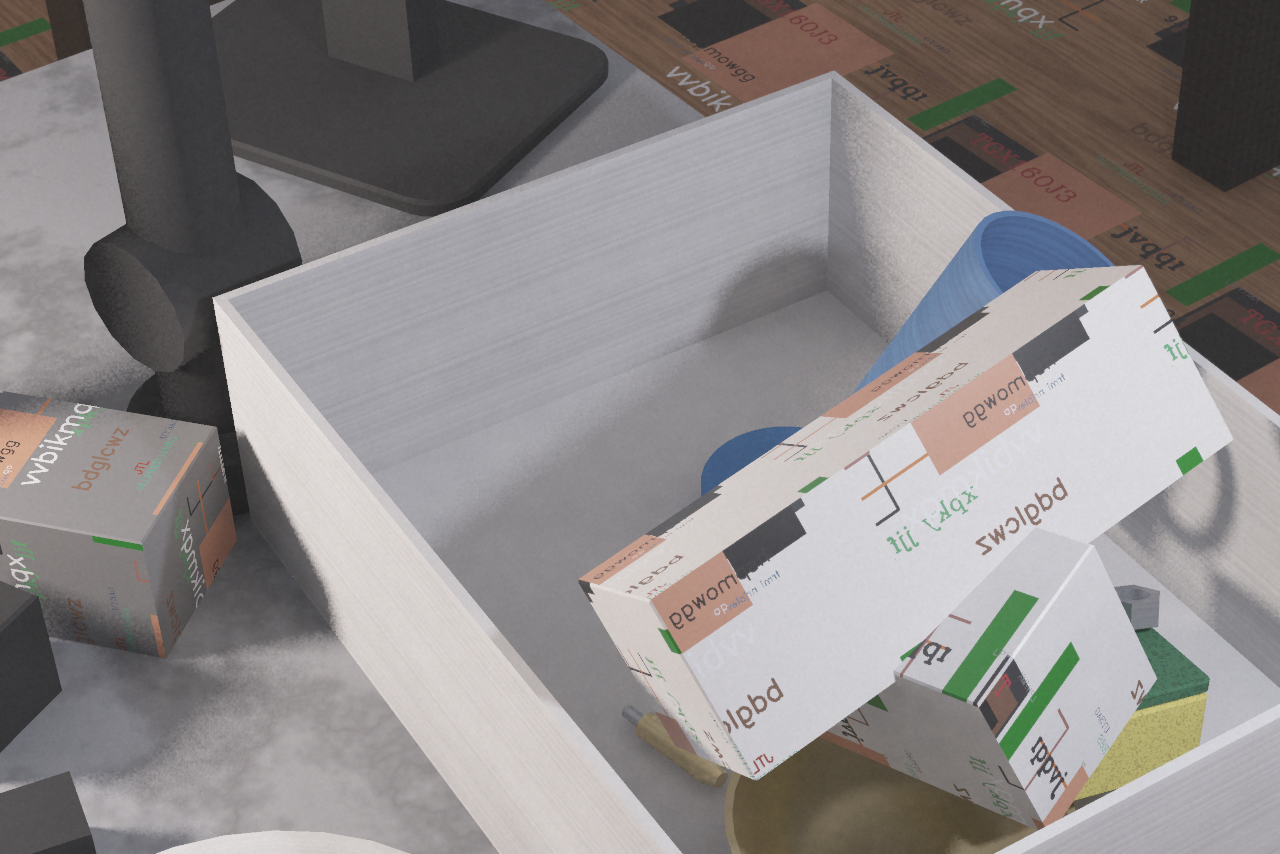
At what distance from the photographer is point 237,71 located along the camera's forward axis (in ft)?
4.409

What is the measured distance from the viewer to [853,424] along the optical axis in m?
0.851

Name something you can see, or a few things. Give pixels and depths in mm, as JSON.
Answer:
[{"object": "box", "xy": [902, 511], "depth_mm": 816}, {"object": "plug", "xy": [678, 756], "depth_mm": 959}]

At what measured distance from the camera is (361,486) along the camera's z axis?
3.028ft

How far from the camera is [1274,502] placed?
37.29 inches

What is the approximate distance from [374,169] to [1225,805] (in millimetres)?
601

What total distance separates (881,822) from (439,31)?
0.596 metres

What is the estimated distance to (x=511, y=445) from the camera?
3.653 ft

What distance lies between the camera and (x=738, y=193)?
112.6 centimetres

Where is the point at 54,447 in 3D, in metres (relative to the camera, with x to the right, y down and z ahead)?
(-0.237, 0.008, 1.027)

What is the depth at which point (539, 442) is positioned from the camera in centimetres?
111.5

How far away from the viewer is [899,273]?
3.702 feet

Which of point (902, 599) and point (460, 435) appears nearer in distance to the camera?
point (902, 599)

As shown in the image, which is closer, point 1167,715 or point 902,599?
point 902,599

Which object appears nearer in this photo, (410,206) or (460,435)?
(460,435)

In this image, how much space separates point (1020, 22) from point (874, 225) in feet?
5.429

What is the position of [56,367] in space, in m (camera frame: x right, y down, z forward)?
(-0.269, -0.027, 1.171)

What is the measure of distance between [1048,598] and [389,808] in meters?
0.284
